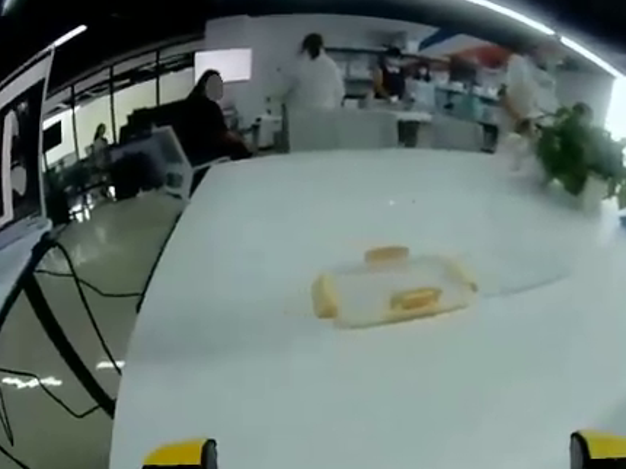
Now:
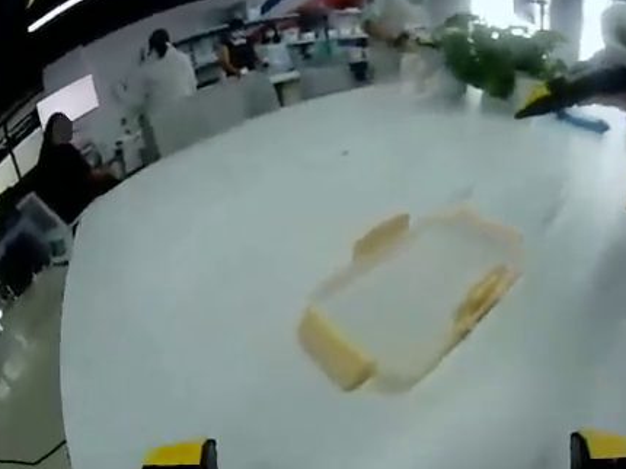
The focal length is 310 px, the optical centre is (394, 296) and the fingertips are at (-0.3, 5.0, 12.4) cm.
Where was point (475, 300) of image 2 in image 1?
[405, 300]
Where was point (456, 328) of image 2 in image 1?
[391, 312]
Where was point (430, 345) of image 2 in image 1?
[373, 315]
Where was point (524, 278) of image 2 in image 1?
[461, 312]
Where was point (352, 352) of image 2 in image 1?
[327, 300]
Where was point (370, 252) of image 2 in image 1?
[375, 261]
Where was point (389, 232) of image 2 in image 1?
[391, 254]
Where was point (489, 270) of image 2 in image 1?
[426, 287]
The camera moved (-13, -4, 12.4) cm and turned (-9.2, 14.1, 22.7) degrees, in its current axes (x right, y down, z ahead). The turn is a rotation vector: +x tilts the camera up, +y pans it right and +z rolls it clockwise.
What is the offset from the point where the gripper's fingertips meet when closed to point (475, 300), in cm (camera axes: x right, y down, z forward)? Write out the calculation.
Match in image 1: (405, 300)
Lens distortion: small
Corrected for the turn = (405, 300) rotated by (9.2, -14.1, -22.7) degrees = (320, 261)
Disparity in x = 320 − 475 = -155 px
Pixels from centre = 320 − 394 = -74 px
Depth = (focal length × move right − pixels from centre × move ahead) ÷ disparity = (310 × (-13) − (-74) × 12.4) ÷ (-155) = (-4030 − (-917.6)) ÷ (-155) = -3112.4 ÷ (-155) = 20.1 cm
Right of the camera ≈ 5.4 cm
Down from the camera ≈ 0.3 cm
Offset = (right, down, depth) − fingertips = (5.4, 0.3, 20.1) − (-0.3, 5.0, 12.4) = (5.7, -4.7, 7.7) cm
Is that point where the fingertips would close? no
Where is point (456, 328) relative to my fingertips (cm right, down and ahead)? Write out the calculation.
Match in image 1: (391, 312)
Lens distortion: small
Corrected for the turn = (391, 312) rotated by (9.2, -14.1, -22.7) degrees = (311, 278)
Disparity in x = 311 − 456 = -145 px
Pixels from centre = 311 − 394 = -83 px
Depth = (focal length × move right − pixels from centre × move ahead) ÷ disparity = (310 × (-13) − (-83) × 12.4) ÷ (-145) = (-4030 − (-1029.2)) ÷ (-145) = -3000.8 ÷ (-145) = 20.7 cm
Right of the camera = (x − centre x) × depth ÷ focal length = (456 − 394) × 20.7 ÷ 310 = 4.1 cm
Down from the camera = (y − centre y) × depth ÷ focal length = (328 − 296) × 20.7 ÷ 310 = 2.1 cm
Offset = (right, down, depth) − fingertips = (4.1, 2.1, 20.7) − (-0.3, 5.0, 12.4) = (4.4, -2.9, 8.3) cm
Is that point where the fingertips would close? no
